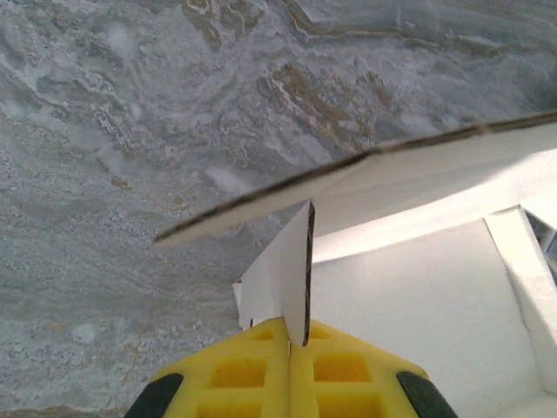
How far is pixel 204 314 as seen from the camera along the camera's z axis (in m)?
0.196

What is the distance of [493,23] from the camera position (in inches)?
12.30

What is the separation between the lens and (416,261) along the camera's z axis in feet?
0.721

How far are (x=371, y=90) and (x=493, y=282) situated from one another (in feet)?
0.528

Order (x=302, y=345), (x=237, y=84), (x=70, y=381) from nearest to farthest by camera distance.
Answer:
(x=302, y=345) < (x=70, y=381) < (x=237, y=84)

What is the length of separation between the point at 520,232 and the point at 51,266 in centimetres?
28.6

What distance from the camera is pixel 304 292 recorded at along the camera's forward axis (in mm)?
79

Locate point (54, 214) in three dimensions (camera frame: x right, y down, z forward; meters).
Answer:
(-0.123, 0.003, 0.182)

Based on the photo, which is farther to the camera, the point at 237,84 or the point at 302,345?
the point at 237,84

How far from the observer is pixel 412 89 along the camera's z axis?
0.270 meters

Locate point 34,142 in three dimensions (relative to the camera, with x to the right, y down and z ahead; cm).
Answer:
(-13.6, -3.7, 18.5)

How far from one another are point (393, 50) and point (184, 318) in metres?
0.250

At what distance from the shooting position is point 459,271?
224 millimetres

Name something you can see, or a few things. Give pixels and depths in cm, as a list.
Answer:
- box floor (418, 296): 21.7 cm

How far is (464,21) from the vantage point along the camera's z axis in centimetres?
30.1

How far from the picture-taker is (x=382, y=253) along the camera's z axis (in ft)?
0.711

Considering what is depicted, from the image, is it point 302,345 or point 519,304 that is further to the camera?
point 519,304

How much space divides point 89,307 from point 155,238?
49mm
